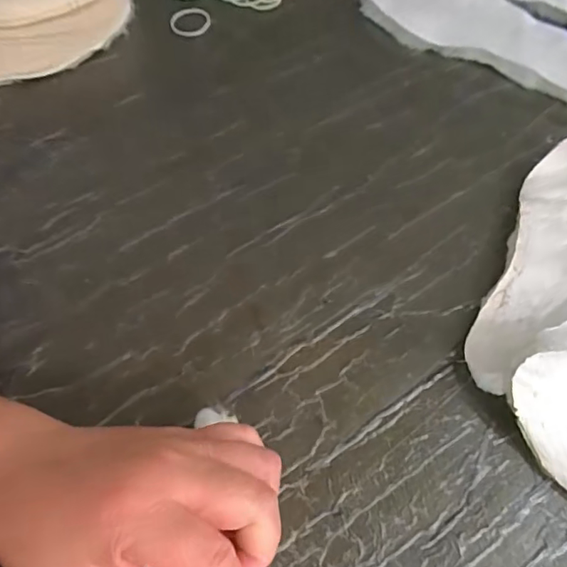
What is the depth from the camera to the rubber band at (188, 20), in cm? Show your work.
Opposite edges: (169, 23), (211, 23)
Physical span across the line of sight ≈ 4.5 cm
Span in pixels = 211 - 169 = 42 px
Focal length ≈ 530 px
Depth = focal length · physical span / span in pixels = 530 · 4.5 / 42 = 56.8 cm
